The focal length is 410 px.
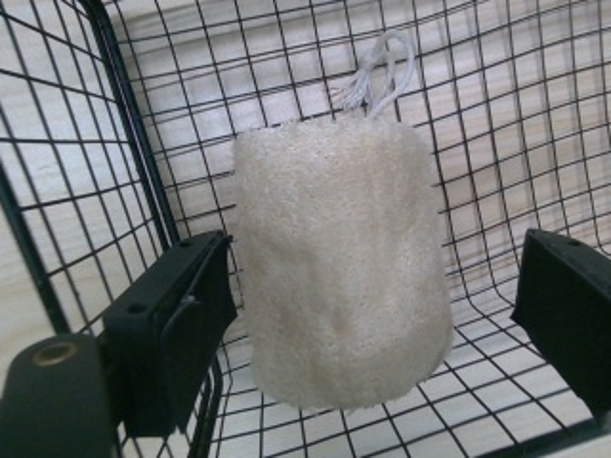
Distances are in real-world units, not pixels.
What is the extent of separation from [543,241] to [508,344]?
0.392 feet

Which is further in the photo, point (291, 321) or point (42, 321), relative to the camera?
point (42, 321)

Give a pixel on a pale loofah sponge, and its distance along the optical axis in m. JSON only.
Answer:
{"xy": [340, 266], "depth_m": 0.105}

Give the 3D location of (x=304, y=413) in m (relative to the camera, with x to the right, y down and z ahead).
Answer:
(0.000, 0.081, 0.182)

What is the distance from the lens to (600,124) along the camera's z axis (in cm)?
17.5

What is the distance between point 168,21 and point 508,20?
0.437 feet

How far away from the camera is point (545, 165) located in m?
0.175

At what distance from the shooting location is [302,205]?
106mm

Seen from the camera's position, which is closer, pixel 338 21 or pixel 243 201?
pixel 243 201

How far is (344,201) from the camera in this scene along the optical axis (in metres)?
0.105

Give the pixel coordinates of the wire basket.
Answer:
(598, 144)

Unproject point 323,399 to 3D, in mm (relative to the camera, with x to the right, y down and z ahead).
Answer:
(5, 46, 110)

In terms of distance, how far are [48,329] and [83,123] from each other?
0.262 feet

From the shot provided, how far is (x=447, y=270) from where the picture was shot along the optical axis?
0.177m

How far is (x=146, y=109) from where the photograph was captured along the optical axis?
0.505 ft

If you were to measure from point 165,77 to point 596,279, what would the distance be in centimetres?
14.7

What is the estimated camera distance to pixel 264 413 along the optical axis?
0.589 feet

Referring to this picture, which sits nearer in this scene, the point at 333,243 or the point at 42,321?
the point at 333,243

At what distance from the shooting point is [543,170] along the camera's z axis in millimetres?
176
